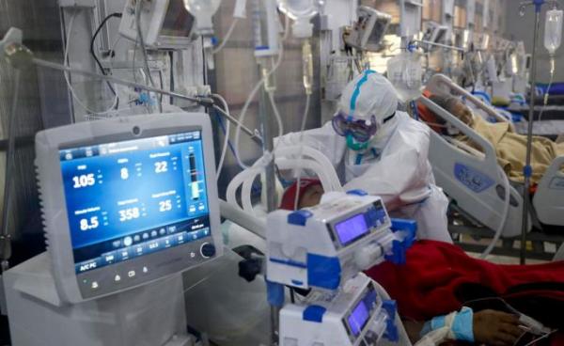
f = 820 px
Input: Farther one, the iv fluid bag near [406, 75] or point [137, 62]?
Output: the iv fluid bag near [406, 75]
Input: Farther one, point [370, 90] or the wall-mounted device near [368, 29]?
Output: the wall-mounted device near [368, 29]
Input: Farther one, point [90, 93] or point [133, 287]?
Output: point [90, 93]
